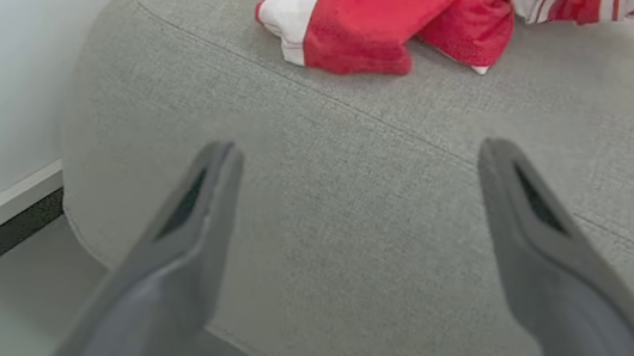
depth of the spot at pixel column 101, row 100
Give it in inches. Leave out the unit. 16.2
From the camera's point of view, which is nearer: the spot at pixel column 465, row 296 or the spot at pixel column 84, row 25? spot at pixel column 465, row 296
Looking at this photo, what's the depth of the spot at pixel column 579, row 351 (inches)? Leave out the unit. 2.7
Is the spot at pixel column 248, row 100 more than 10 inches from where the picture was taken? yes
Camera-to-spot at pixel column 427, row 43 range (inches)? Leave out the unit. 14.7
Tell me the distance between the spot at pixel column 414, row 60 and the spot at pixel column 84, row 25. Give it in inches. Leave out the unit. 13.9
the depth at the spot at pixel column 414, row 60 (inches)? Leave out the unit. 14.4
